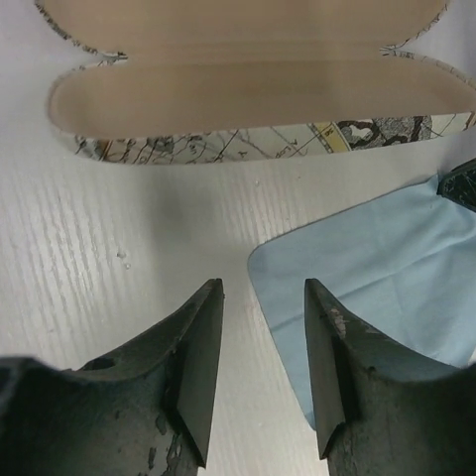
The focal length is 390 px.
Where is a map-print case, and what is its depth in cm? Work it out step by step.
Pixel: (203, 81)
Edge pixels: (56, 82), (474, 82)
Size in the image = 474 - 56 = 418 px
Physical size: about 15.9 cm
Distance = focal length * physical size / size in the image = 390 * 15.9 / 418 = 14.8 cm
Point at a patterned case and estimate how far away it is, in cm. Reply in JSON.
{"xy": [339, 136], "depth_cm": 12.7}
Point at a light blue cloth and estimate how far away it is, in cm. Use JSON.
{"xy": [406, 257], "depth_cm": 19.9}
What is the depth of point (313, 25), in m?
0.16
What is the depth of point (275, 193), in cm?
17.6
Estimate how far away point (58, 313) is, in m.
0.16
